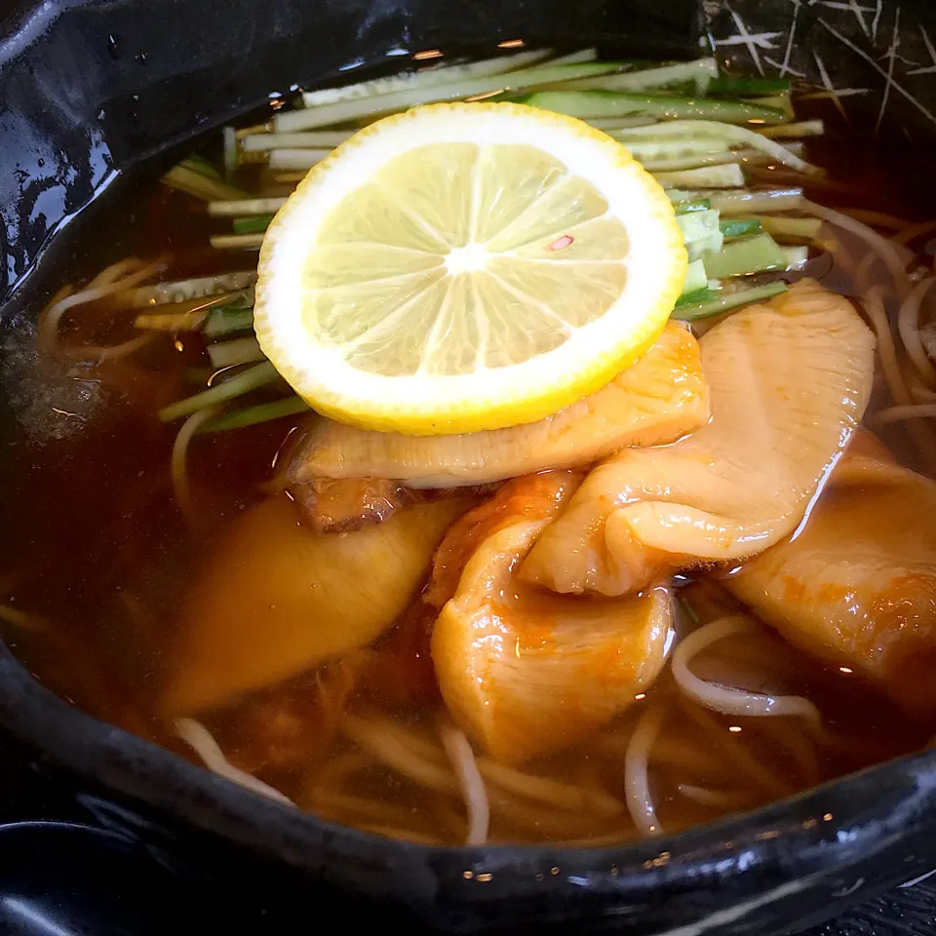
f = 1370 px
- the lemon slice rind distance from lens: 172 mm.
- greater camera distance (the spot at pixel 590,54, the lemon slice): The spot at pixel 590,54.
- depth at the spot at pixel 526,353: 174 mm.
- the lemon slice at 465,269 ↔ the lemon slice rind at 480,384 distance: 18 mm.
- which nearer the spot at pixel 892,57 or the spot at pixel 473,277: The spot at pixel 473,277.
